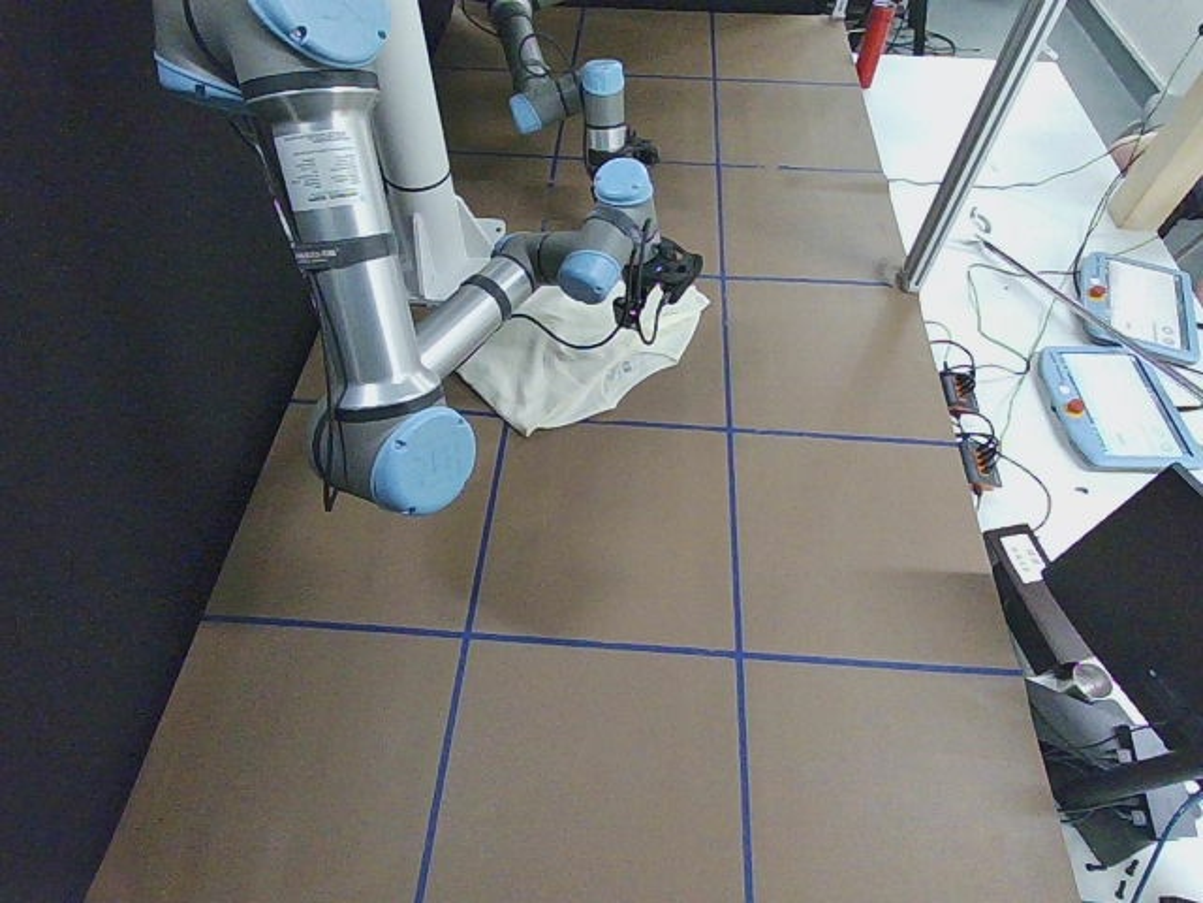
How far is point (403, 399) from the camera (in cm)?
67.9
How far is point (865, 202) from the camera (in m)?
1.613
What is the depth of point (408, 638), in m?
1.020
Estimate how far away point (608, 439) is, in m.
1.225
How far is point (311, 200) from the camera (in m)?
0.616
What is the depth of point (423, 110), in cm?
116.8
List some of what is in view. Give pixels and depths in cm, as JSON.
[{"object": "black monitor", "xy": [1134, 582], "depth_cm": 86.2}, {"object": "silver metal cup", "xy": [1091, 681], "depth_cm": 106.2}, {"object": "red cylinder", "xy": [878, 27], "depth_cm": 195.8}, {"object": "long reacher grabber tool", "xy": [1160, 365], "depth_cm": 139.5}, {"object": "aluminium frame post", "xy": [982, 145], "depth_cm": 115.9}]
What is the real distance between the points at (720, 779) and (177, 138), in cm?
113.5
